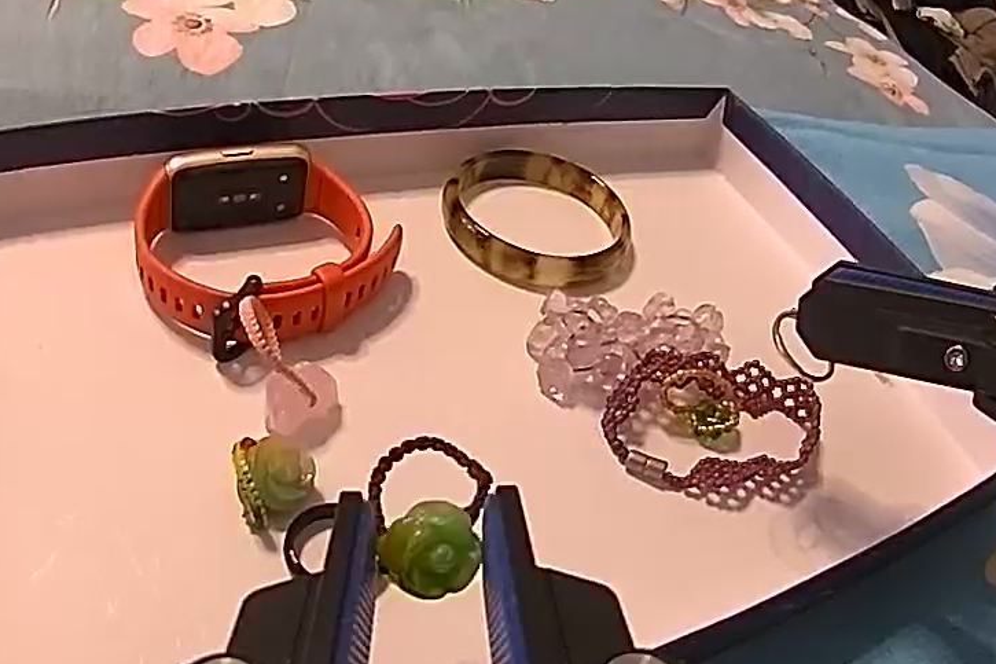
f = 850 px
Of the two objects the green bead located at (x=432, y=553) and the orange watch, which is shorter lengthwise in real life? the green bead
Seen from the wrist camera, is moving the green bead toward the orange watch a move to the right or to the left? left
If the robot picked up the green bead, would it need to carry it left or right to reach the tray located at (x=43, y=540)? left
For the orange watch to reach the green bead, which vertical direction in the image does it need to move? down
Which direction on screen, down or up, brings the tray located at (x=43, y=540) to the orange watch? up
